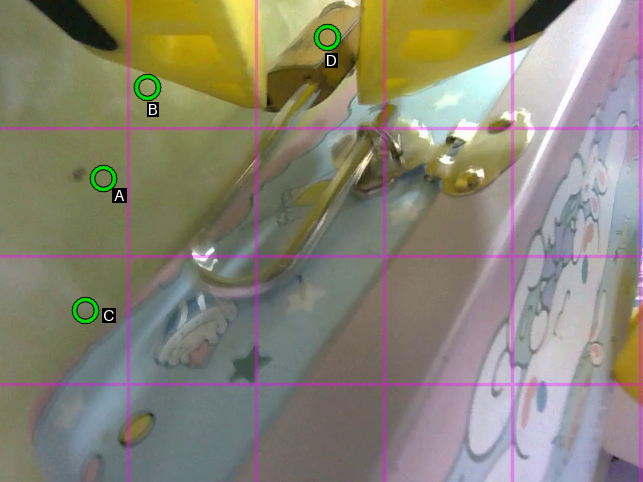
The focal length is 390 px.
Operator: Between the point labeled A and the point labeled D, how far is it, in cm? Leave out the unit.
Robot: 7
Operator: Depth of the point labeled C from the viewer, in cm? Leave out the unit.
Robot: 9
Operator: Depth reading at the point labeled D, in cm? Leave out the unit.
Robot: 10
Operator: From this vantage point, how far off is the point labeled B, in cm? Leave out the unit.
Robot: 10
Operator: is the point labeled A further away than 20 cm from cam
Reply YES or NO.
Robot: NO
